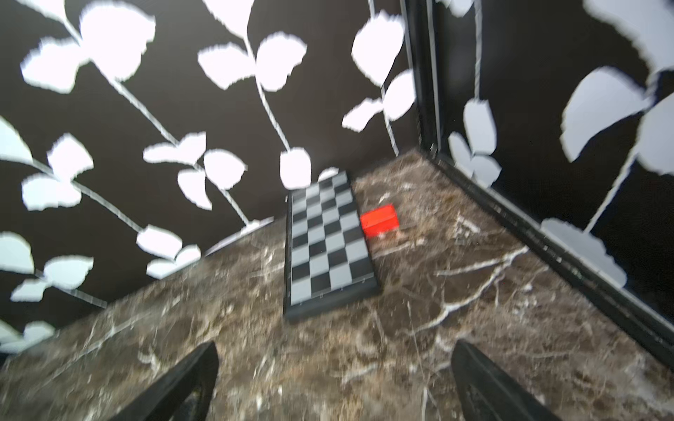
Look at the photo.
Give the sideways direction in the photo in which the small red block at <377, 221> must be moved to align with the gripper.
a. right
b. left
b
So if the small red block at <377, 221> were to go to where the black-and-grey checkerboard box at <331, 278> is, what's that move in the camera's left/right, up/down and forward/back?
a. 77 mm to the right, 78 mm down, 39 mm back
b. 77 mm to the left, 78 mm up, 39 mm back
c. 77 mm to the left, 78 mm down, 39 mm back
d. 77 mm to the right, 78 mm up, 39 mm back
c
